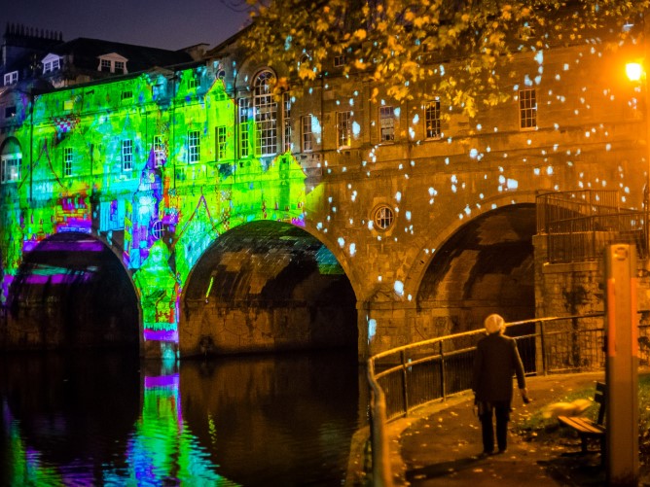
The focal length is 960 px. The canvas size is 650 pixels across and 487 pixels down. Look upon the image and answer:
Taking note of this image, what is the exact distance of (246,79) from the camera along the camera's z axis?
35.6 m

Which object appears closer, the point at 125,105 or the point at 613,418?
the point at 613,418

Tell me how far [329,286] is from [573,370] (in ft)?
79.6

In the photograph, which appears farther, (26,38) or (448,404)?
(26,38)

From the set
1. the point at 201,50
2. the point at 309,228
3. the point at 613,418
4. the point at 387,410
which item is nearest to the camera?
the point at 613,418

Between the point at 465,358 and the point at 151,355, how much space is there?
43.6 feet

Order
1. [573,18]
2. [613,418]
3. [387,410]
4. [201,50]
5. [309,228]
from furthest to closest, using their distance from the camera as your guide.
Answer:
[201,50] → [309,228] → [573,18] → [387,410] → [613,418]

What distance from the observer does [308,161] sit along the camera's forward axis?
33.8 metres

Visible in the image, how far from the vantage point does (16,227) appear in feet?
141

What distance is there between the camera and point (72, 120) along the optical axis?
40735 millimetres

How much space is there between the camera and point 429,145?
30979 mm

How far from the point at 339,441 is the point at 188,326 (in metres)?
20.7

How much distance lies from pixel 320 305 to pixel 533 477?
33102 millimetres

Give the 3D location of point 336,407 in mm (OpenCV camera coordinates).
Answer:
(261, 3834, 22406)

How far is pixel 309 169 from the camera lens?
3369 centimetres

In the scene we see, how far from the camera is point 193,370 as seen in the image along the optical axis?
3332cm

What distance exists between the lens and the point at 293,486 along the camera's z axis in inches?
522

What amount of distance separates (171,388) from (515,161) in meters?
12.3

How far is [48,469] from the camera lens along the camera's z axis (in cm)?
1553

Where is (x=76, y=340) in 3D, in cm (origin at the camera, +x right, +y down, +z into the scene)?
(-1172, 459, 4533)

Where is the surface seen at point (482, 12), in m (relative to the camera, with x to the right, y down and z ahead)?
(2.54, -3.75, 15.56)

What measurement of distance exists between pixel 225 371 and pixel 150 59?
1161 inches

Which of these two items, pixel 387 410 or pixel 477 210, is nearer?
pixel 387 410
